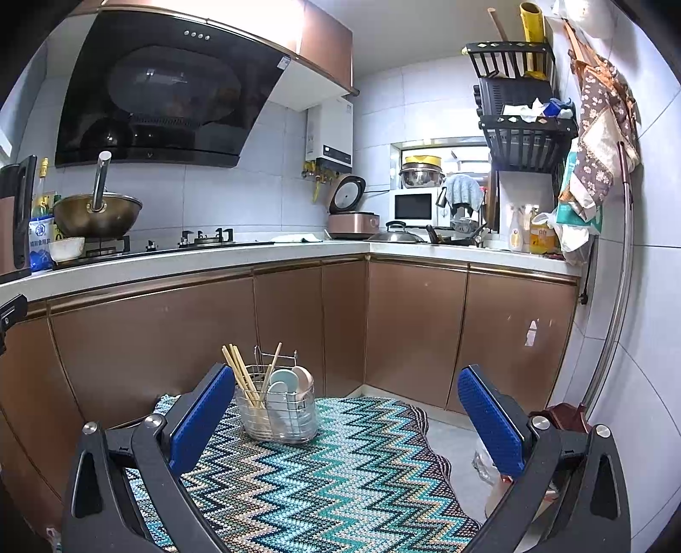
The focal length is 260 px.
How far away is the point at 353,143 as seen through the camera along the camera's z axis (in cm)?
171.5

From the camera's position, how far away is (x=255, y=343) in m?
0.73

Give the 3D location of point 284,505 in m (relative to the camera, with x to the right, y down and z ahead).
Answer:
(-0.092, 0.319, 0.284)

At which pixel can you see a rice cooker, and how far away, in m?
(353,221), 1.521 m

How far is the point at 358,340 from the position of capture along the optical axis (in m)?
1.20

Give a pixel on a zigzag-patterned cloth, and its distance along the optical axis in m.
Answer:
[341,477], 0.348 m

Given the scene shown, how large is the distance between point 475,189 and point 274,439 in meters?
1.35

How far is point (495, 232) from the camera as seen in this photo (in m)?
1.28

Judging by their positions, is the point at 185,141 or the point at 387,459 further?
the point at 185,141

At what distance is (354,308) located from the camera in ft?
3.72

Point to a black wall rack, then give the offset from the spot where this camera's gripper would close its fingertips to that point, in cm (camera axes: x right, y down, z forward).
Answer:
(519,128), offset (63.1, -62.7, 53.7)

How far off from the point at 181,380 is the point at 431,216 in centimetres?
146.3

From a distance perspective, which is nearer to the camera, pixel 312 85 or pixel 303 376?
pixel 303 376

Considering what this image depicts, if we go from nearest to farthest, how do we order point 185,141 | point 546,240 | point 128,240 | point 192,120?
point 128,240 → point 192,120 → point 185,141 → point 546,240

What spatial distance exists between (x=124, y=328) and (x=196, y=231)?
743mm

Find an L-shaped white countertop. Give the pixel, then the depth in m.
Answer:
(221,264), 0.605 m

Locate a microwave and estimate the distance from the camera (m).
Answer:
[415,206], 1.522 m

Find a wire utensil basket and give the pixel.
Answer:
(279, 411)

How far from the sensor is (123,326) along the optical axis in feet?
1.35

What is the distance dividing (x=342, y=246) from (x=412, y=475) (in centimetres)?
81.7

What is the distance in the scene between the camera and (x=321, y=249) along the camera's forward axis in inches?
35.58

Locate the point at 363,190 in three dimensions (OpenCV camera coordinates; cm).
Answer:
(11.6, -67.4, 169.7)

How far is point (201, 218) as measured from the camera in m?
1.05
